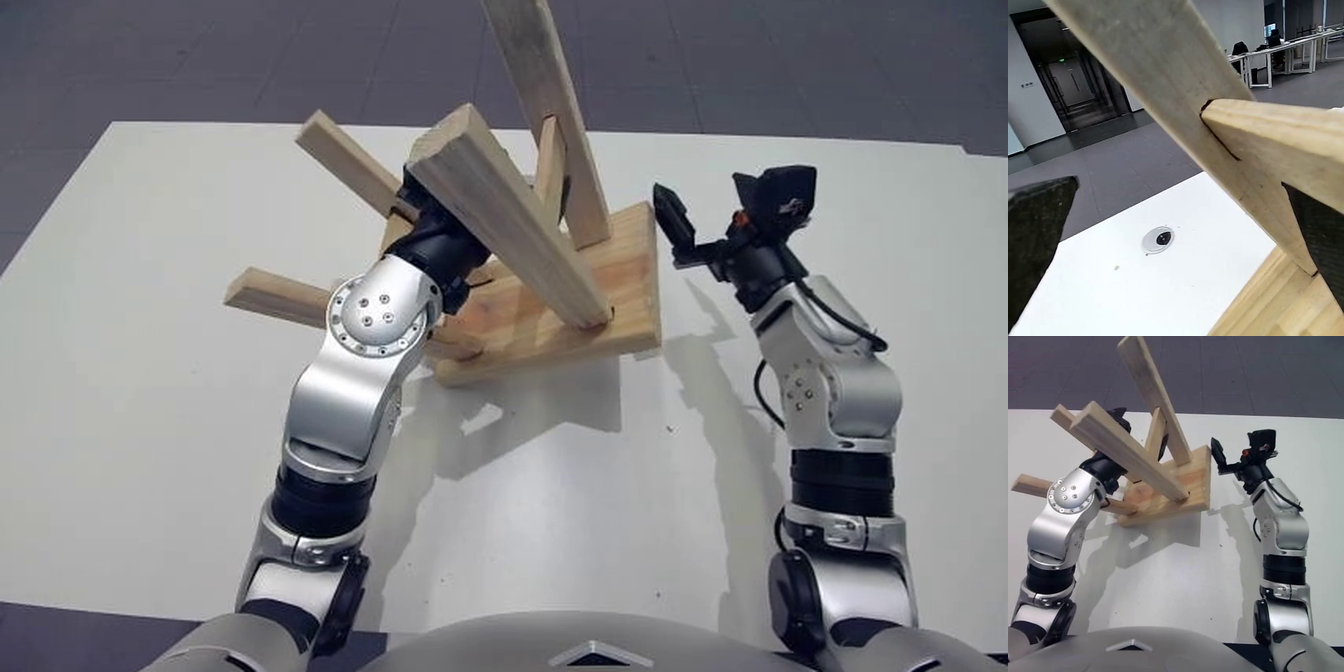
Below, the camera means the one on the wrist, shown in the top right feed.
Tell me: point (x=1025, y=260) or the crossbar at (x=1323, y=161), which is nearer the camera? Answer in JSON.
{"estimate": "crossbar at (x=1323, y=161)"}

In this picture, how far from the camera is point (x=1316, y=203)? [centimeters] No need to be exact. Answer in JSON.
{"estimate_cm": 6}

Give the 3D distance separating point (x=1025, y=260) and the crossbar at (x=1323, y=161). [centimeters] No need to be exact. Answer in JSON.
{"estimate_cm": 8}

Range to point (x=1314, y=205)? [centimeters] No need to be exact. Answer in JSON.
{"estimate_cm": 6}

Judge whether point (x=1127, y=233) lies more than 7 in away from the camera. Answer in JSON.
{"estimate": true}

